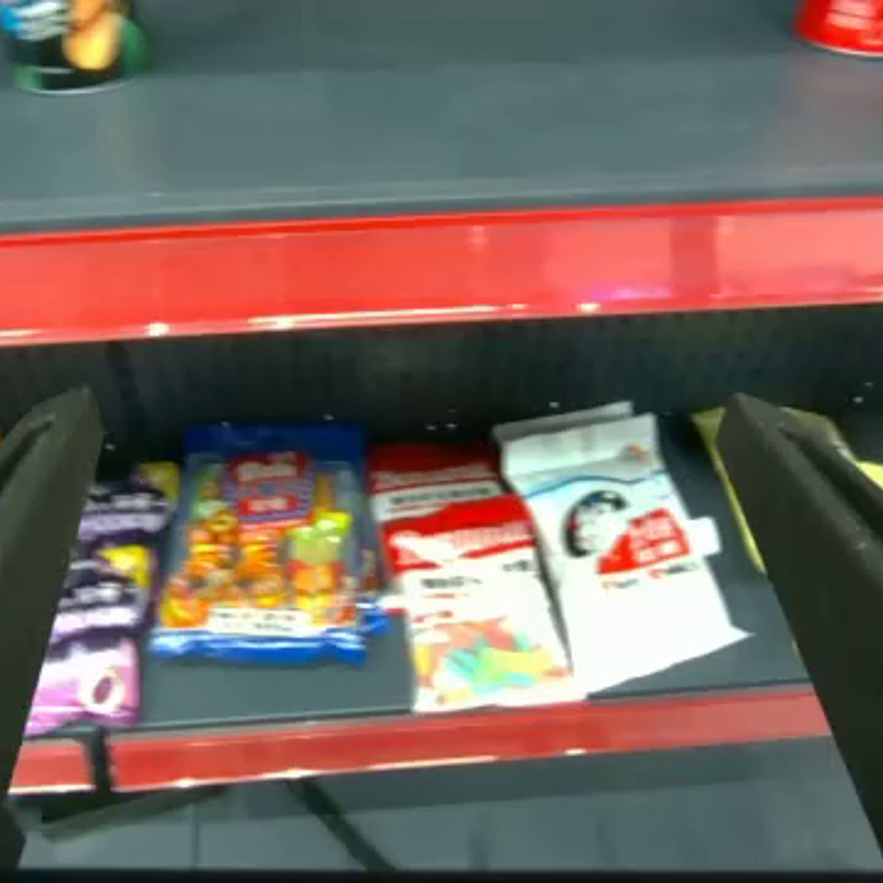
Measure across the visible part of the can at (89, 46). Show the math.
True size ≈ 6.3 cm
Edges: (8, 46), (145, 46)
Size in pixels = 145 - 8 = 137 px
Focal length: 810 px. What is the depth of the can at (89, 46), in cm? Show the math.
Depth = focal length * true size / size in pixels = 810 * 6.3 / 137 = 37.2 cm
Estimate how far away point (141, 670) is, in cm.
61.8
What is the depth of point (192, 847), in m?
0.915
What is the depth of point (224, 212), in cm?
29.1
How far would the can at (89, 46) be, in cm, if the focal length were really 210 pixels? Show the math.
Depth = focal length * true size / size in pixels = 210 * 6.3 / 137 = 9.7 cm
